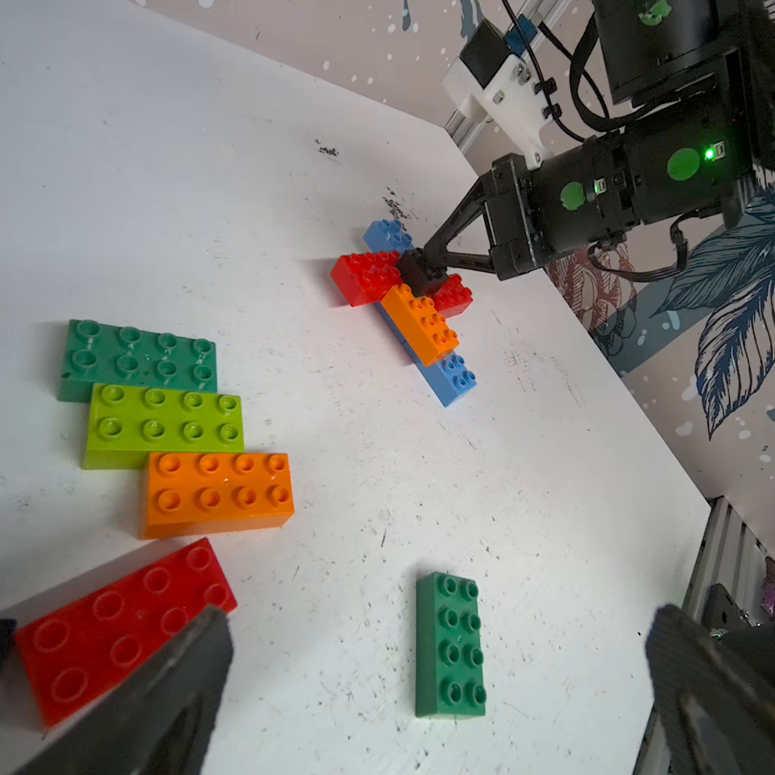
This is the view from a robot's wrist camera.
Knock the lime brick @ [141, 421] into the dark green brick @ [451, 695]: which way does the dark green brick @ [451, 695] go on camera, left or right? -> right
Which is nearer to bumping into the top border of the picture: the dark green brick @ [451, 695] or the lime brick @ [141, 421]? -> the lime brick
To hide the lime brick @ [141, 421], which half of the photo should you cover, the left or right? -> left
